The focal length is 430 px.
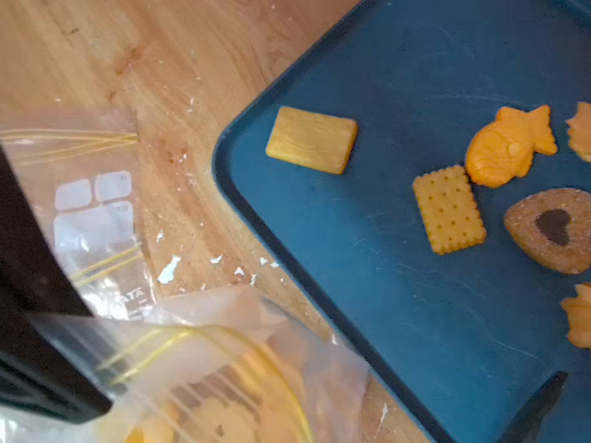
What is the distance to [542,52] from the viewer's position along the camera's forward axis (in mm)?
294

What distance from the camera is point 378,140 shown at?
0.969 ft

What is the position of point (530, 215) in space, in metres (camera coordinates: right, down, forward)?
(0.141, -0.003, 0.254)

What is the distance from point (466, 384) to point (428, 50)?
21.1cm

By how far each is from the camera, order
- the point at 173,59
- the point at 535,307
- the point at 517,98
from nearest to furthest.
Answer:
the point at 535,307 → the point at 517,98 → the point at 173,59

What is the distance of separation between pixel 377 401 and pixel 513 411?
0.252ft

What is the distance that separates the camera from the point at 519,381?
23.6cm

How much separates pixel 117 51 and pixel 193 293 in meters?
0.199

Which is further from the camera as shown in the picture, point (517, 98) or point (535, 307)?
point (517, 98)

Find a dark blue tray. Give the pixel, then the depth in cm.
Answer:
(381, 42), 31.9 cm

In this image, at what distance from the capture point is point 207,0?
0.363 meters

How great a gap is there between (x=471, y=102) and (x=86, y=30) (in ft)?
1.011

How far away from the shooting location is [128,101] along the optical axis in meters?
0.347

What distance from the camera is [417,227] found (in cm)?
27.3

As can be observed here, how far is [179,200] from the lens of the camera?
0.313 meters

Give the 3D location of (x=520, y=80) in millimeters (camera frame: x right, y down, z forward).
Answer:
(152, -87, 290)

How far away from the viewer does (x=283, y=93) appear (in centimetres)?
31.9
